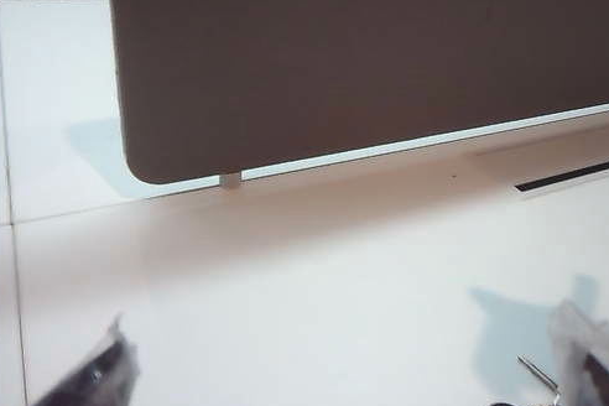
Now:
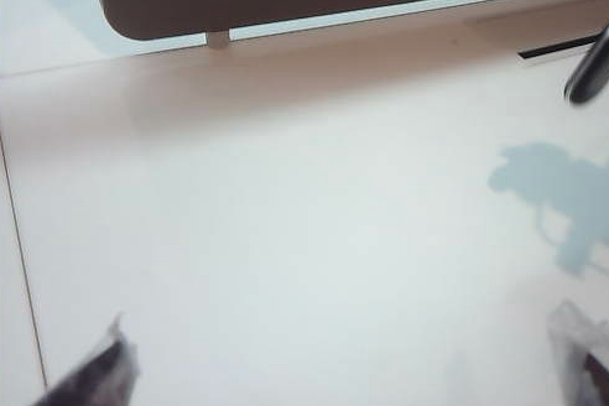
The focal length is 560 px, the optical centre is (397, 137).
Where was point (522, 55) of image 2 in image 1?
[520, 187]
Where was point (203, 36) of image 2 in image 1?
[217, 178]
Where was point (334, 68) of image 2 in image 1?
[339, 205]
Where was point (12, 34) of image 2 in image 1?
[38, 178]
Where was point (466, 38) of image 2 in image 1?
[465, 172]
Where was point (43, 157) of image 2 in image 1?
[56, 302]
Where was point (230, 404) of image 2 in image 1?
out of view
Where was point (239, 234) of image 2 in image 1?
[241, 381]
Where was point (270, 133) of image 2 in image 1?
[275, 272]
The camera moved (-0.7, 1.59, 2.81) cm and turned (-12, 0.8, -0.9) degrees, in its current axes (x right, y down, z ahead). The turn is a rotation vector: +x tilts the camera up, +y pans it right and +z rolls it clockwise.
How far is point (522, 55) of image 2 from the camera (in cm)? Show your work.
Match in image 1: (520, 187)
Lens distortion: small
Corrected for the turn = (520, 187) rotated by (12, -0.8, 0.9) degrees = (512, 71)
Disparity in y = 71 − 55 = 16 px
Pixels from centre = 71 − 137 = -66 px
Depth = (focal length × move down − pixels from centre × move ahead) / disparity = (560 × 1.59 − (-66) × 2.81) / 16 = (890.4 − (-185.46)) / 16 = 1075.86 / 16 = 67.2 cm
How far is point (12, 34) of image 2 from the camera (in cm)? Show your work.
Match in image 1: (38, 178)
Lens distortion: small
Corrected for the turn = (38, 178) rotated by (12, -0.8, 0.9) degrees = (24, 54)
Disparity in y = 54 − 34 = 20 px
Pixels from centre = 54 − 137 = -83 px
Depth = (focal length × move down − pixels from centre × move ahead) / disparity = (560 × 1.59 − (-83) × 2.81) / 20 = (890.4 − (-233.23)) / 20 = 1123.63 / 20 = 56.2 cm
